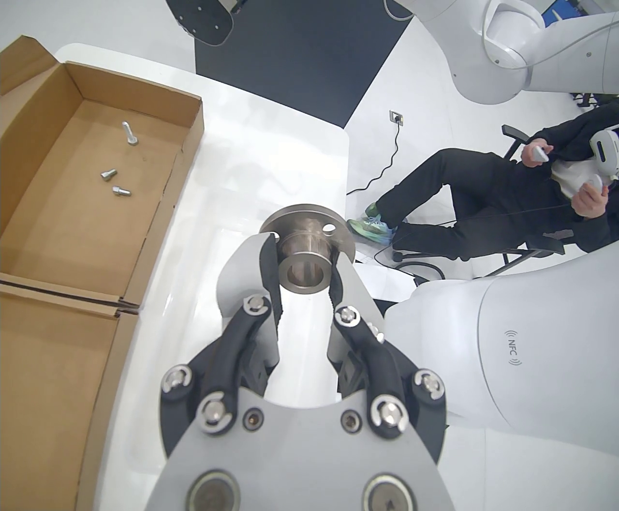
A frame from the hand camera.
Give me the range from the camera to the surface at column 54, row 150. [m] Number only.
0.318
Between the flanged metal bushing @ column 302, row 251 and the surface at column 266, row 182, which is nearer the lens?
flanged metal bushing @ column 302, row 251
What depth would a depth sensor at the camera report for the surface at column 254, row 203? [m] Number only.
0.396
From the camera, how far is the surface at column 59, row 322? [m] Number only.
0.266
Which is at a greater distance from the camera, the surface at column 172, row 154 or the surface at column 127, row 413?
surface at column 172, row 154
